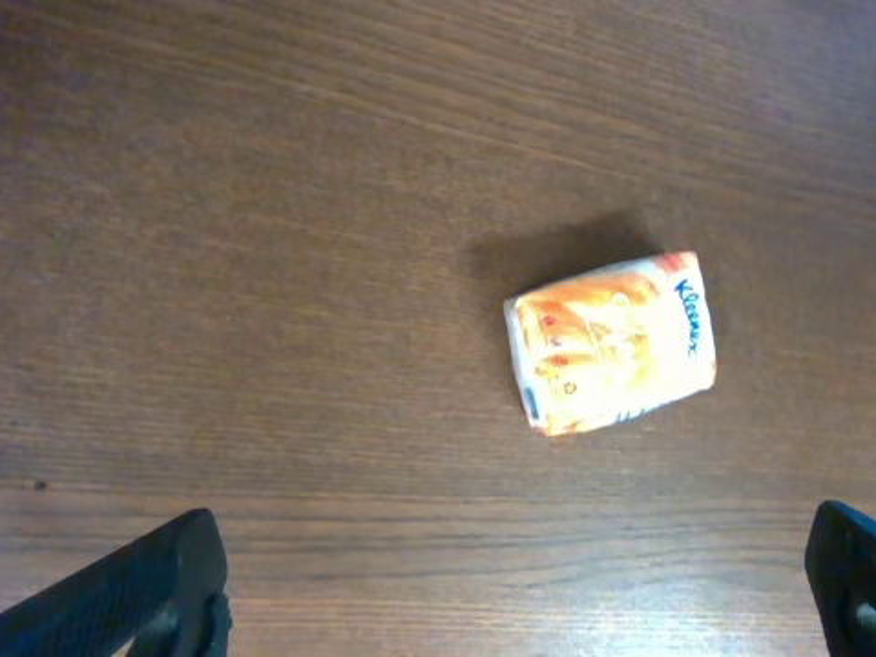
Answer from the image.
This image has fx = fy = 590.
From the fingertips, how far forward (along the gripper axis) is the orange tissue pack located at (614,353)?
about 12 cm
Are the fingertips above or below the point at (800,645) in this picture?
above
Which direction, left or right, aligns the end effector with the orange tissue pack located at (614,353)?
right
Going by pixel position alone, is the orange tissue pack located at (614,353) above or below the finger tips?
above
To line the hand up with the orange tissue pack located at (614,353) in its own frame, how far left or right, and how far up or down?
right: 4 cm; down: 3 cm
